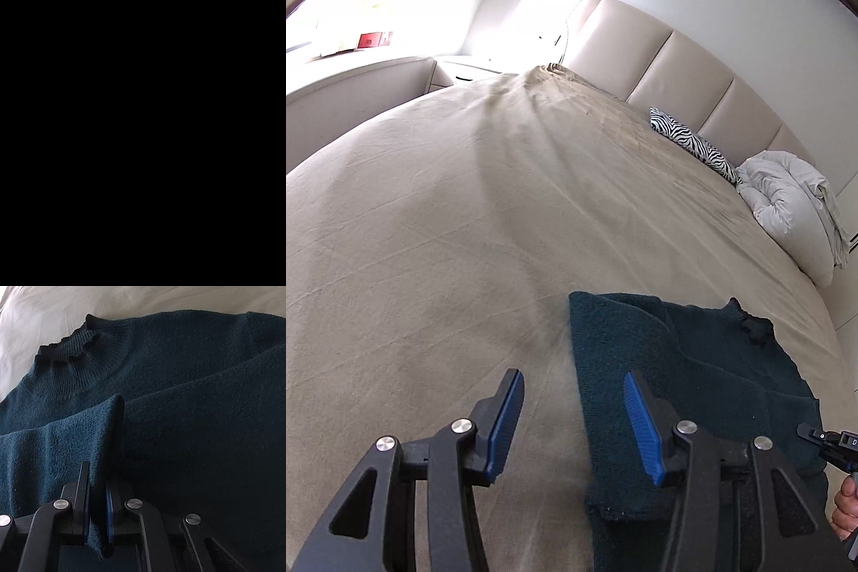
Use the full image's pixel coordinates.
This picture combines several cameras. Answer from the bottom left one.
Give me the range from the camera to point (x=138, y=486). Give it in centimetres. Reply in plain English.
13.4 centimetres, roughly.
I'm trying to tell which is farther from the camera, point (x=230, y=467) or point (x=59, y=289). Reply in plain English.
My answer is point (x=59, y=289).
Give me the difference in range between point (x=16, y=480) and point (x=120, y=514), the first being farther. Give it in centimetres. Reply in plain English.
It's 6.1 centimetres deeper.
Camera distance of the dark teal sweater at (x=194, y=404) (centimetres)? Reply in plain English.
Roughly 13.5 centimetres.
what depth is point (x=54, y=444) at
Give it in centimetres. Reply in plain English.
Somewhere near 13.7 centimetres.
